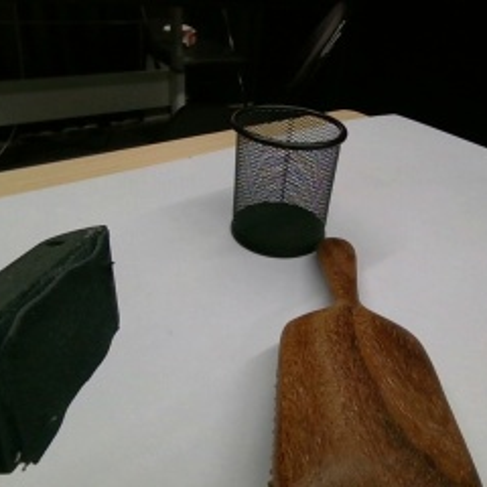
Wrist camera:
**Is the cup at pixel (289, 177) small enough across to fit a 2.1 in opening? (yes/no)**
No.

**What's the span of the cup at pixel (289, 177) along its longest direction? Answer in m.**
I'd put the cup at pixel (289, 177) at 0.129 m.

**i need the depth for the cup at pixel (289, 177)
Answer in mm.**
322 mm, roughly.

